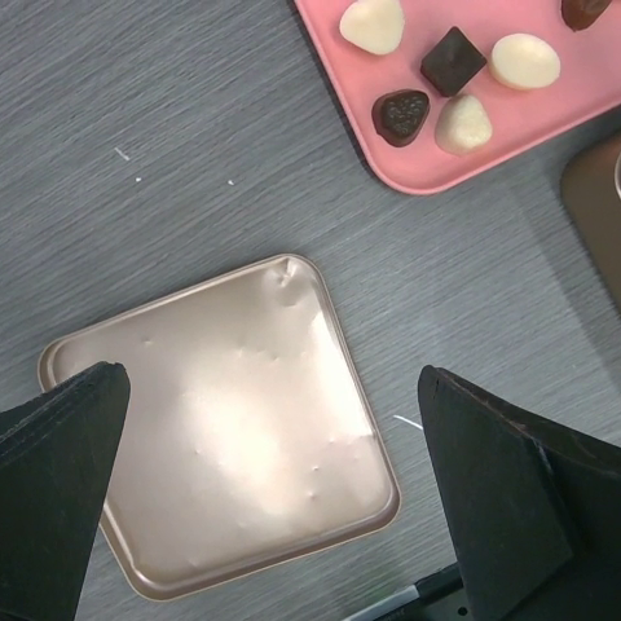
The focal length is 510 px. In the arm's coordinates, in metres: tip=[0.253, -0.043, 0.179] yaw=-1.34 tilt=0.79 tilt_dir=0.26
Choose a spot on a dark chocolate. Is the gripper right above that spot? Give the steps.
Dark chocolate: at (453, 61)
Where the gripper would land: (283, 318)
Error right in the picture: about 0.094 m
Error up in the picture: about 0.144 m
Picture right, in the arm's axes = (cos(yaw), sin(yaw)) = (cos(-1.34), sin(-1.34)) = (0.229, -0.973)
Picture up, in the arm's axes = (-sin(yaw), cos(yaw)) = (0.973, 0.229)
Move = error right * picture right + error up * picture up = 0.094 * (0.229, -0.973) + 0.144 * (0.973, 0.229) = (0.162, -0.058) m
Target = tip + move = (0.253, -0.043) + (0.162, -0.058) = (0.415, -0.101) m
Length of the move = sqrt(0.162^2 + (-0.058)^2) = 0.172 m
Lined up (within 0.02 m)? 0.172 >= 0.02, so no
